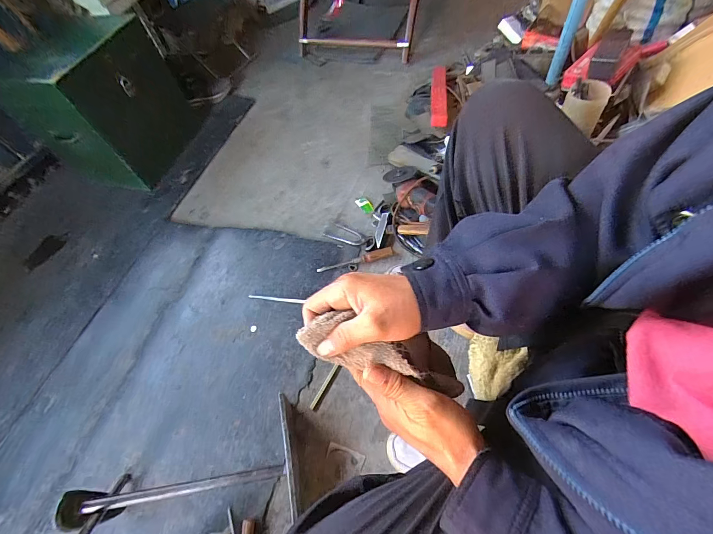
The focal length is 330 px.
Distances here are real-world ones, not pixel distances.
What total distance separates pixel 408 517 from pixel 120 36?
3.675 ft

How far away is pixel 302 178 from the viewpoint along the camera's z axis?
109.1 cm

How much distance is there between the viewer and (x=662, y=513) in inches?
5.28

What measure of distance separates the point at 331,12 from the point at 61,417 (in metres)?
1.48

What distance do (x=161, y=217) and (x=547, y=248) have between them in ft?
3.48

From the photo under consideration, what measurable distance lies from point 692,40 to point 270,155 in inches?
42.67

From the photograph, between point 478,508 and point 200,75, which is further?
point 200,75

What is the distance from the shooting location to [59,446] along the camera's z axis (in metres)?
0.70

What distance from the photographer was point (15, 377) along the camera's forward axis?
30.83 inches

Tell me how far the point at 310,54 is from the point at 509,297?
1367 mm

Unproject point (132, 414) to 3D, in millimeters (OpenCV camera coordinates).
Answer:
(-492, 323, 733)

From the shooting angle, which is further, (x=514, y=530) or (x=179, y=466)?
(x=179, y=466)

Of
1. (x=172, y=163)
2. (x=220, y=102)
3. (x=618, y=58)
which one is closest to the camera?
(x=618, y=58)

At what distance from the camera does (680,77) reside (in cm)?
66.4

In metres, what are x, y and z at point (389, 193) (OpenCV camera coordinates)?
(0.102, -0.225, 1.000)

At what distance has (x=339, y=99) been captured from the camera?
4.001 ft

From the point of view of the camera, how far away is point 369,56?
1207mm

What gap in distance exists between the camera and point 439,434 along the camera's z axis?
0.28 m

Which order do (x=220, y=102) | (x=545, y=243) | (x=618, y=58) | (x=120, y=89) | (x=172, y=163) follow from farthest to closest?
(x=220, y=102)
(x=172, y=163)
(x=120, y=89)
(x=618, y=58)
(x=545, y=243)

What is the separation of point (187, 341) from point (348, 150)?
30.11 inches

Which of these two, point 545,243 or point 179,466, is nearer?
point 545,243

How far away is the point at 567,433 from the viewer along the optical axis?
0.639 feet

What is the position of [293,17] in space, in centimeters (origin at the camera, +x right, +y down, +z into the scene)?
(-24.7, -98.5, 128.2)
